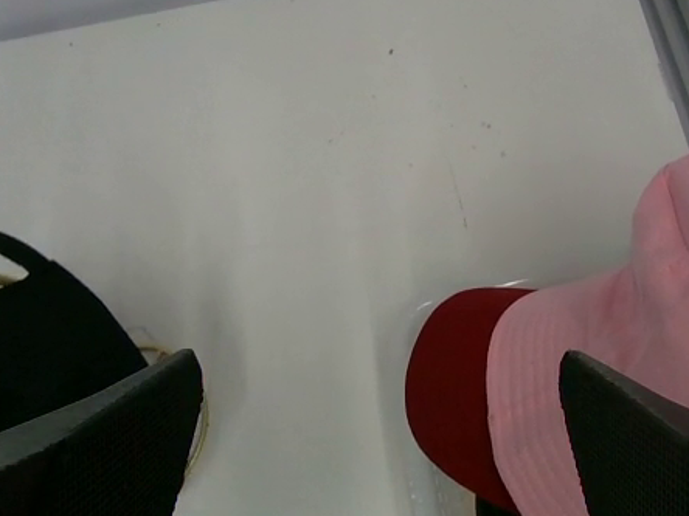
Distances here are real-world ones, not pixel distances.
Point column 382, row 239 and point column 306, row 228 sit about 74 millimeters from each other.
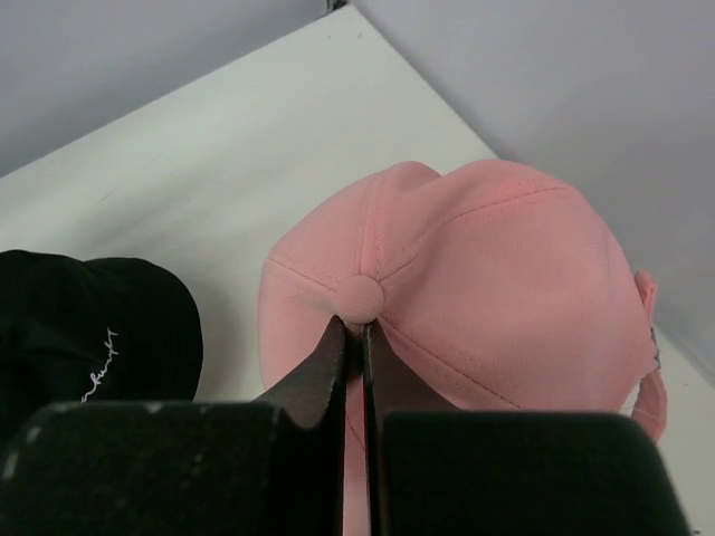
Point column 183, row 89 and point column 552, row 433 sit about 793 millimeters from each other.
